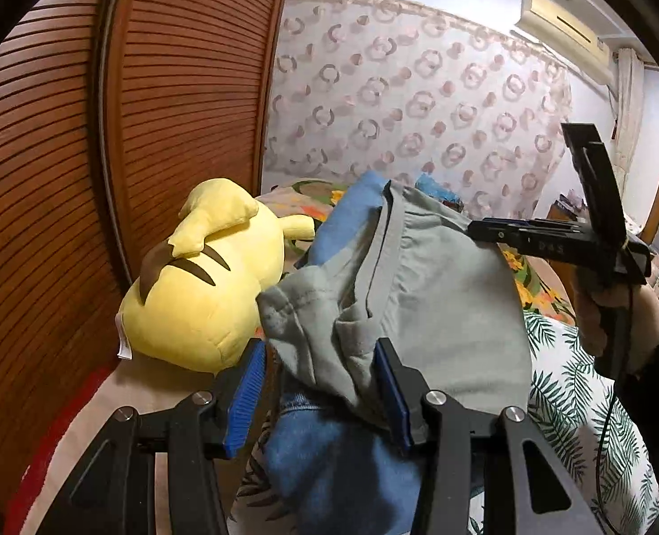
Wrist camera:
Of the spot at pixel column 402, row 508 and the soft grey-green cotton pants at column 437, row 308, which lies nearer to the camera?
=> The spot at pixel column 402, row 508
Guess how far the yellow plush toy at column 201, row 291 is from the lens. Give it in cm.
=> 33.4 cm
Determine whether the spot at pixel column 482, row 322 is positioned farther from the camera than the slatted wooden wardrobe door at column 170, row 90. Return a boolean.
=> False
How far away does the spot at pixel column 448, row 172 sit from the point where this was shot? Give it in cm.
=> 169.2 cm
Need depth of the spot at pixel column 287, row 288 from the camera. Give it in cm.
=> 11.1 cm
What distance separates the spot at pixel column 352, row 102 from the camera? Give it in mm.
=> 1576 mm
